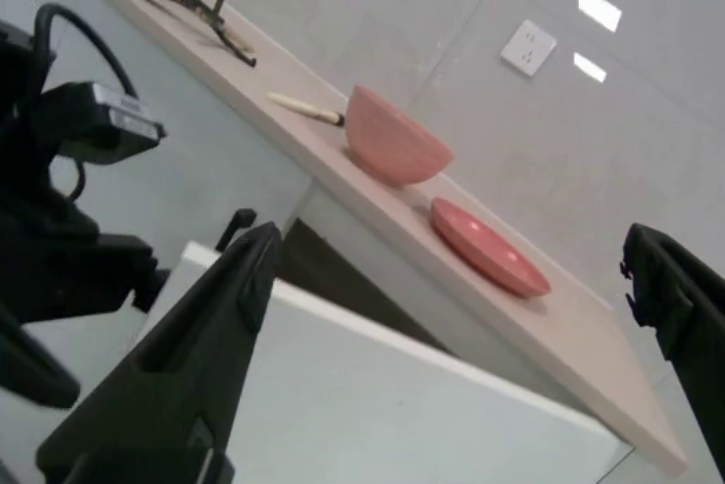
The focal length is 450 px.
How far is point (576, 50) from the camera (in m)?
0.89
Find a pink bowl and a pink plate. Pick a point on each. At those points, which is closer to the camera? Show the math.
Pink bowl: at (397, 152), depth ≈ 48.5 cm
Pink plate: at (507, 276), depth ≈ 43.1 cm
Depths: 43.1 < 48.5
Answer: pink plate
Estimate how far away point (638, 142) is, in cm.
87.0
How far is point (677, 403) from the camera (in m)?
0.90
